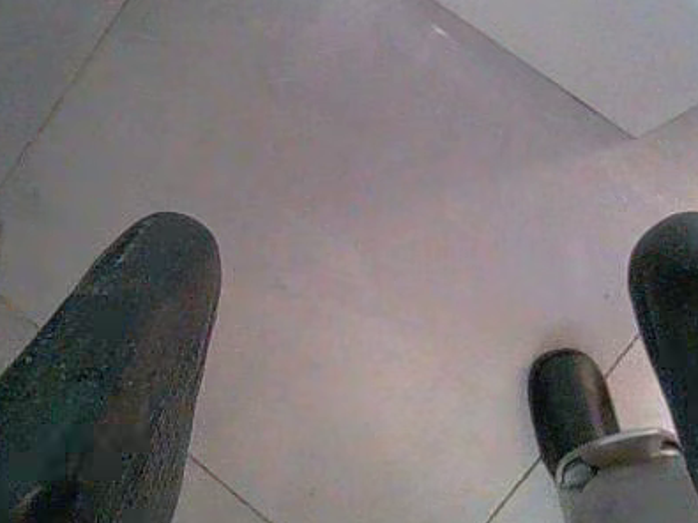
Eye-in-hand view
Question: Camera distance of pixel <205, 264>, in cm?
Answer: about 10 cm

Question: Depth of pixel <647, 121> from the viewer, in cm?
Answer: about 54 cm

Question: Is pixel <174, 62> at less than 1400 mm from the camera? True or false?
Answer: true

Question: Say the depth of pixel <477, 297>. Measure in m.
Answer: about 0.63 m

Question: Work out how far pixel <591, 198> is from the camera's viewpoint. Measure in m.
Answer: about 0.61 m

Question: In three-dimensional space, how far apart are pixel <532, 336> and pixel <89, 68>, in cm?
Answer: about 50 cm

